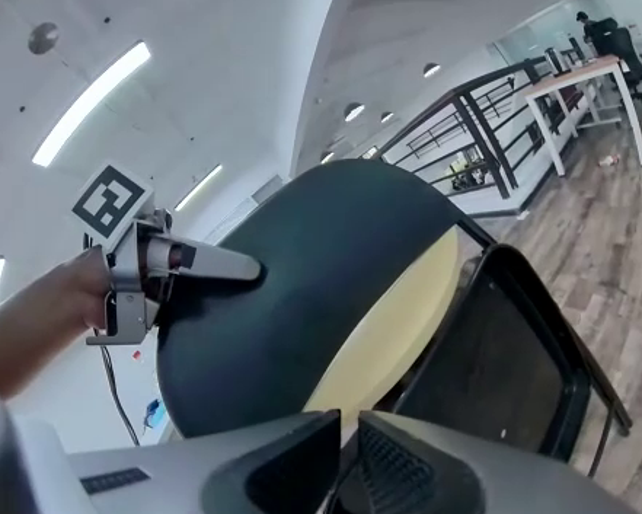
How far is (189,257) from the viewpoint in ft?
0.640

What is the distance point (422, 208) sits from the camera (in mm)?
281

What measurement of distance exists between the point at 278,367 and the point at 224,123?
5463mm

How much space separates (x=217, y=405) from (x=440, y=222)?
0.342 m

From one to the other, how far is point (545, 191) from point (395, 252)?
77.70 inches

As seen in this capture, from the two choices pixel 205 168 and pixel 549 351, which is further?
pixel 205 168

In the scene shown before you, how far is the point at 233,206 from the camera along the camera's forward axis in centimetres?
521.3

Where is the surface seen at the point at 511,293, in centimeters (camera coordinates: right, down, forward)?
(26.7, 4.0, 23.7)

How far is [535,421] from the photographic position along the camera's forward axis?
0.184 meters

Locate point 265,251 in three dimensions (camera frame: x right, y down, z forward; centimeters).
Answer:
(-6.0, -0.7, 24.2)

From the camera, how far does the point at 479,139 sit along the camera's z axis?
4.272 feet

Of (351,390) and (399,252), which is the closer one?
(351,390)

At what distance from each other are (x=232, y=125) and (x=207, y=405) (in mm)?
5601

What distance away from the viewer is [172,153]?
3.995 m

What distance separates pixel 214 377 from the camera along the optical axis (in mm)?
183

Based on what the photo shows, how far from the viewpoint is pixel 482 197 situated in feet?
5.521

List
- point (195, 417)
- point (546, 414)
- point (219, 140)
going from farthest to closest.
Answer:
point (219, 140) → point (546, 414) → point (195, 417)

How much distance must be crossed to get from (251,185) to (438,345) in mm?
5701

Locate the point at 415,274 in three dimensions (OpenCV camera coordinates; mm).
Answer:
(114, 19, 248)

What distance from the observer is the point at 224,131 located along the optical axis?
4525 millimetres

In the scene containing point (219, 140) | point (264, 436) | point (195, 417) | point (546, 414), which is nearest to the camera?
point (264, 436)

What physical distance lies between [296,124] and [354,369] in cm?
396.8

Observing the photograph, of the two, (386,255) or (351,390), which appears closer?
(351,390)
